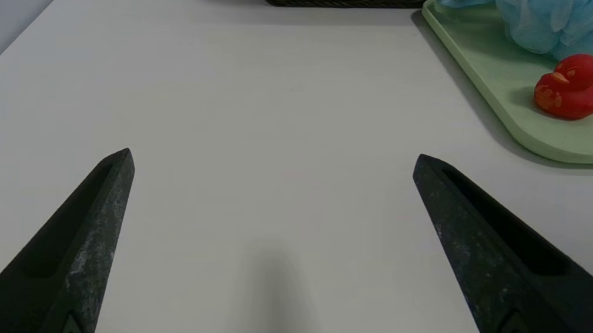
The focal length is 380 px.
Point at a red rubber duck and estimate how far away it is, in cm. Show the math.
Position in the image: (572, 90)
Endpoints: (557, 66), (589, 114)
Apparent size = √((589 - 557)² + (114 - 66)²) = 58 px
Real size ≈ 4.2 cm
Depth = focal length × real size / apparent size = 380 × 4.2 / 58 = 27.5 cm
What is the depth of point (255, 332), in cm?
17.6
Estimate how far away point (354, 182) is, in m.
0.24
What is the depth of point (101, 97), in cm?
31.3
